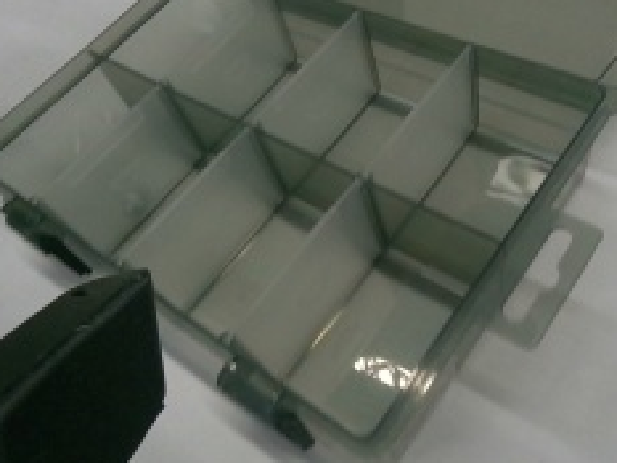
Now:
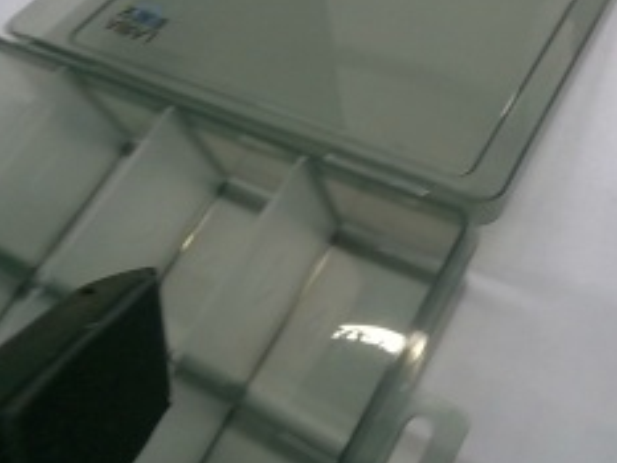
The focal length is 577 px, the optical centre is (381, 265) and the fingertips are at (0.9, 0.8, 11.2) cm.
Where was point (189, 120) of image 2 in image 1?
[368, 27]
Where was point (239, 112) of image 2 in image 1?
[410, 22]
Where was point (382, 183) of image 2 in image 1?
[535, 67]
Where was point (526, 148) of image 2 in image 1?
out of view
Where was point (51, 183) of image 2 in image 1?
[238, 79]
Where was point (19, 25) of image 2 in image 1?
out of view
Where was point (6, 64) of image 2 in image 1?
out of view
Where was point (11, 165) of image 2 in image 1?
[218, 53]
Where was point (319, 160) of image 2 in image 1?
[481, 48]
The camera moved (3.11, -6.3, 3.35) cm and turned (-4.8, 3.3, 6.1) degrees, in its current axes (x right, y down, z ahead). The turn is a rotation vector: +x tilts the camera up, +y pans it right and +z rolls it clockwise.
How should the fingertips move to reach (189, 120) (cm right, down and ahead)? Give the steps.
Same point in image 1: (368, 27)
Lens distortion: small
Corrected for the turn = (368, 27) rotated by (4.8, -3.3, -6.1) degrees = (305, -28)
Disparity in y = -28 - 120 = -148 px
Pixels from centre = -28 - 265 = -293 px
Depth = (focal length · move down - pixels from centre · move ahead) / disparity = (577 · (-6.3) - (-293) · 3.35) / (-148) = (-3635.1 - (-981.55)) / (-148) = -2653.55 / (-148) = 17.9 cm
Right of the camera = (x - centre x) · depth / focal length = (189 - 381) · 17.9 / 577 = -6.0 cm
Down from the camera = (y - centre y) · depth / focal length = (120 - 265) · 17.9 / 577 = -4.5 cm
From the fingertips = (right, down, depth) - fingertips = (-6.0, -4.5, 17.9) - (0.9, 0.8, 11.2) = (-6.9, -5.3, 6.7) cm
Between the fingers? no
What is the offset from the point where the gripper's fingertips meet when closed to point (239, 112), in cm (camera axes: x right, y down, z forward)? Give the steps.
Same point in image 1: (410, 22)
Lens distortion: small
Corrected for the turn = (410, 22) rotated by (4.8, -3.3, -6.1) degrees = (348, -37)
Disparity in y = -37 - 112 = -149 px
Pixels from centre = -37 - 265 = -302 px
Depth = (focal length · move down - pixels from centre · move ahead) / disparity = (577 · (-6.3) - (-302) · 3.35) / (-149) = (-3635.1 - (-1011.7)) / (-149) = -2623.4 / (-149) = 17.6 cm
Right of the camera = (x - centre x) · depth / focal length = (239 - 381) · 17.6 / 577 = -4.3 cm
Down from the camera = (y - centre y) · depth / focal length = (112 - 265) · 17.6 / 577 = -4.7 cm
From the fingertips = (right, down, depth) - fingertips = (-4.3, -4.7, 17.6) - (0.9, 0.8, 11.2) = (-5.2, -5.5, 6.4) cm
Between the fingers? no
